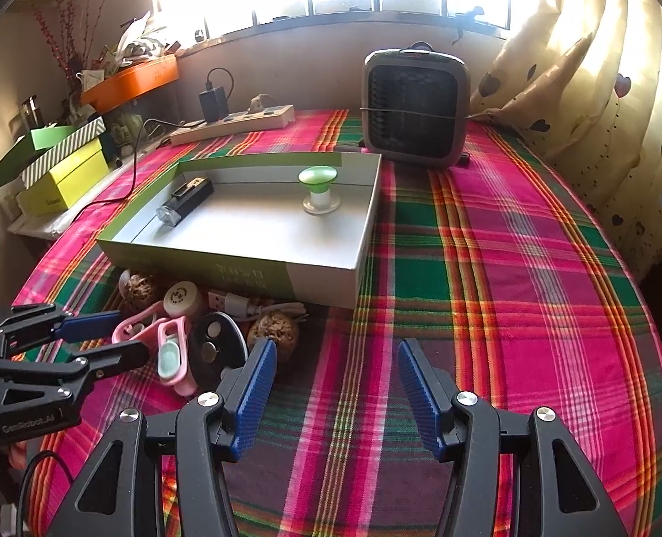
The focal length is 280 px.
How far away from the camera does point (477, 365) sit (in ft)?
0.44

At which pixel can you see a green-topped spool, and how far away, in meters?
(317,188), 0.223 meters

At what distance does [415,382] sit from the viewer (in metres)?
0.09

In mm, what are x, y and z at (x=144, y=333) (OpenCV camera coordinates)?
(-118, 40, 146)

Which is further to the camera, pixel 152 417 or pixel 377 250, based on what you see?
pixel 377 250

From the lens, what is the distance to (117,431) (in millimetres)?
53

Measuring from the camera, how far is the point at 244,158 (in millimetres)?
269

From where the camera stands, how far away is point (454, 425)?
0.221 ft

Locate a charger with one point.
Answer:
(215,104)

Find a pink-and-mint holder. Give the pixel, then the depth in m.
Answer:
(174,355), 0.128 m

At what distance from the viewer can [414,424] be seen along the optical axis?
0.12 meters

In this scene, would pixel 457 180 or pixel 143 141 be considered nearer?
pixel 457 180

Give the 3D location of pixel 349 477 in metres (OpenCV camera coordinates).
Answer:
(0.008, 0.095, 0.102)

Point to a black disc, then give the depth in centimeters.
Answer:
(214,339), 13.7 centimeters

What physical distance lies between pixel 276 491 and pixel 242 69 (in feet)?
2.42

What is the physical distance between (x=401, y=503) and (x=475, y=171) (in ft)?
1.08

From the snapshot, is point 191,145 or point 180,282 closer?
point 180,282

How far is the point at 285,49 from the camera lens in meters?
0.47

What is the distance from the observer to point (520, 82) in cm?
34.3

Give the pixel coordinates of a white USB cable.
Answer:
(252, 310)

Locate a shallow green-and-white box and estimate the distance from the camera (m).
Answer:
(246,260), 0.154 m

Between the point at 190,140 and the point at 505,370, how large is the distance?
0.59 metres

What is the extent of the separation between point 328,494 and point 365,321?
9.9 cm
